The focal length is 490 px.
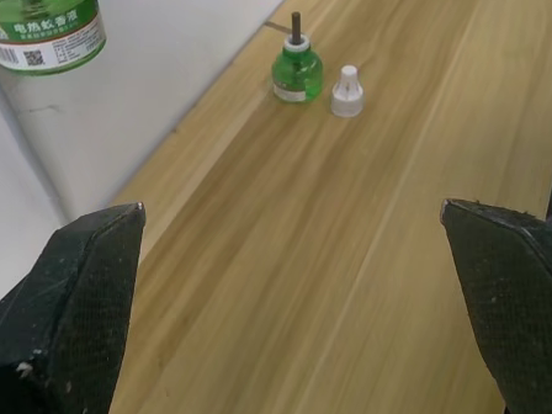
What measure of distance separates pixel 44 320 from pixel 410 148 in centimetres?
35.8

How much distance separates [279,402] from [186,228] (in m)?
0.137

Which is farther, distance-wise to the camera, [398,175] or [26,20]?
[398,175]

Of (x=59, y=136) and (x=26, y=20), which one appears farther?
(x=59, y=136)

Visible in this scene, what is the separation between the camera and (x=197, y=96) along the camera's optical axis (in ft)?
1.436

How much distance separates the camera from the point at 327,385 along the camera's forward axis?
0.924 feet

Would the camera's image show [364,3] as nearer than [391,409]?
No

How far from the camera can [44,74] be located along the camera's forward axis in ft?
0.598

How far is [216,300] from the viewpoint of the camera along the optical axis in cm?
31.7

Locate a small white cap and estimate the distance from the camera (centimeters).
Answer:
(348, 91), 40.6 centimeters

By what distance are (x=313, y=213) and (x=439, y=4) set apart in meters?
0.310

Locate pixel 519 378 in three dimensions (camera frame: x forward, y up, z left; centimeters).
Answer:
(7.9, -2.7, -3.8)

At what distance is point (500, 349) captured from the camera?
86mm

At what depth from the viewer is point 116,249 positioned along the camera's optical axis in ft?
0.277

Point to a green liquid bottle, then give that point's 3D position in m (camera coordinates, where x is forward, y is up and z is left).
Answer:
(38, 16), at (0.163, 0.067, 0.083)

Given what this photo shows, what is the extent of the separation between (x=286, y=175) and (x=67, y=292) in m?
0.318

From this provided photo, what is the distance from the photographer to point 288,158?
0.391 meters

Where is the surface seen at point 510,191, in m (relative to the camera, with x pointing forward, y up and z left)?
(0.356, 0.012, -0.167)

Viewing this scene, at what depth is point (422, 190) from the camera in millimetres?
362
